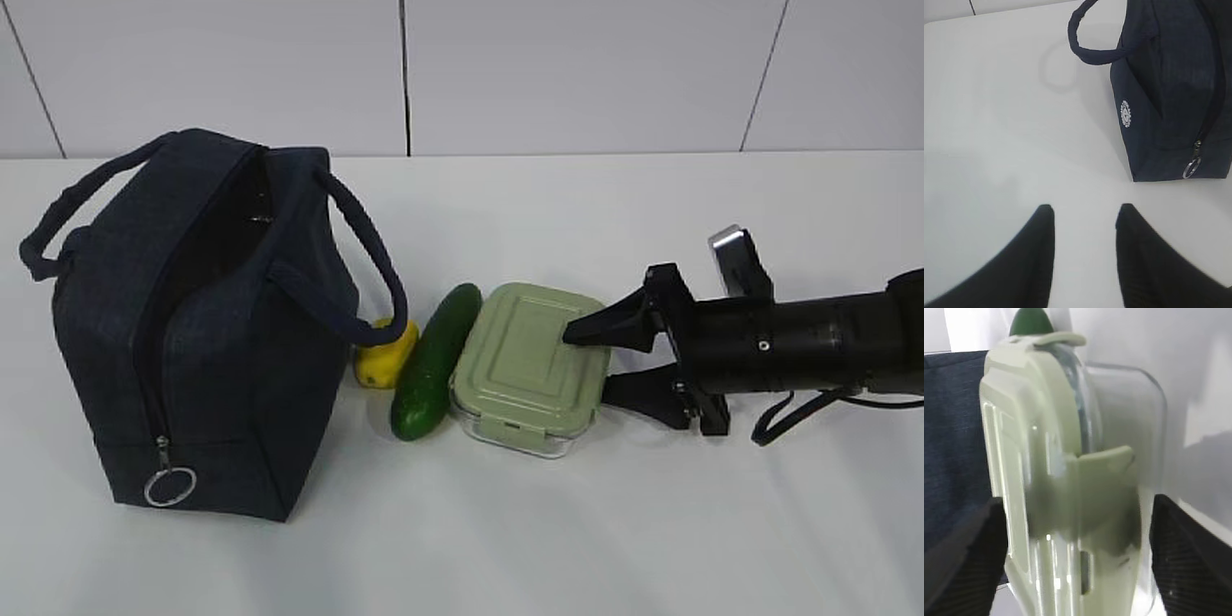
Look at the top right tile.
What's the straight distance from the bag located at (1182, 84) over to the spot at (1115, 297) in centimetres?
22.8cm
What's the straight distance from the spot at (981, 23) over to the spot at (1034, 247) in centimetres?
64.3cm
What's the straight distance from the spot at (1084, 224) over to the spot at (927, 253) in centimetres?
18.8cm
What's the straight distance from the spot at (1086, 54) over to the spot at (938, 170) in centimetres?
26.6cm
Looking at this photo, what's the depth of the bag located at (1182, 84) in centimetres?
28.1cm
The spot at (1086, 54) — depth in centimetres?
32.8cm
